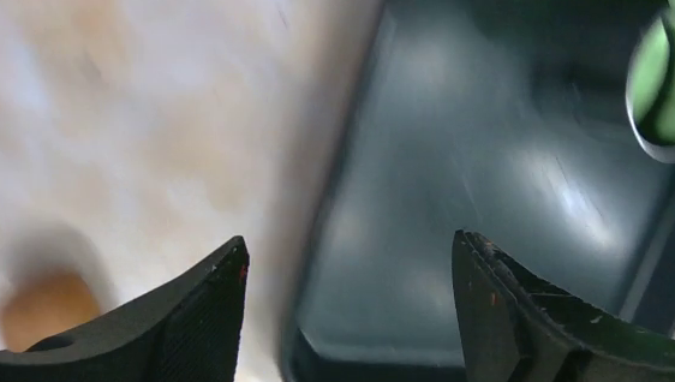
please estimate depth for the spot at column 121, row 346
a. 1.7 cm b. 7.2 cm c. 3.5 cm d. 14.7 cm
b. 7.2 cm
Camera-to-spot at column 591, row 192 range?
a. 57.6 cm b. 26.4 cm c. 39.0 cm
b. 26.4 cm
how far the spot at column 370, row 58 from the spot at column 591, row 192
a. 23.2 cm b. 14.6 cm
b. 14.6 cm
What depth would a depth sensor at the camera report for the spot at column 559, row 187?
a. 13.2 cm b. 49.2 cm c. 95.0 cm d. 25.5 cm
d. 25.5 cm
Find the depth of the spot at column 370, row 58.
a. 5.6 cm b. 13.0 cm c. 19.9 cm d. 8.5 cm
c. 19.9 cm
